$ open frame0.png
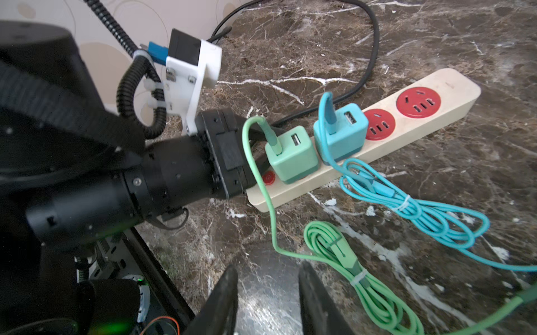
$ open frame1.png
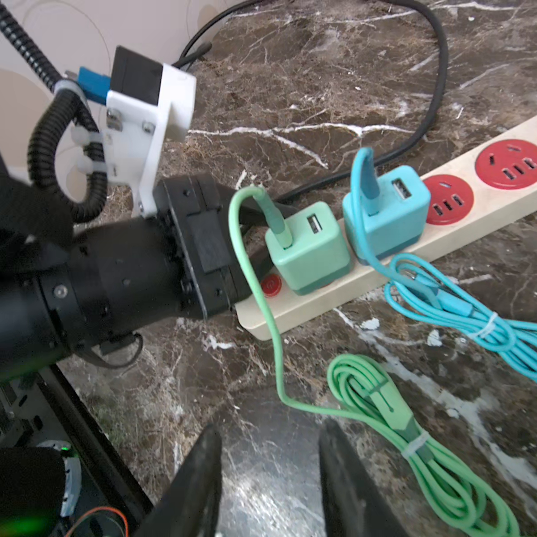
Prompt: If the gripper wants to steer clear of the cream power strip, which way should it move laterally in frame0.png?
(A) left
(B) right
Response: A

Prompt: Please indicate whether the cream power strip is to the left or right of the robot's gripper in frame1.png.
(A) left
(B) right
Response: B

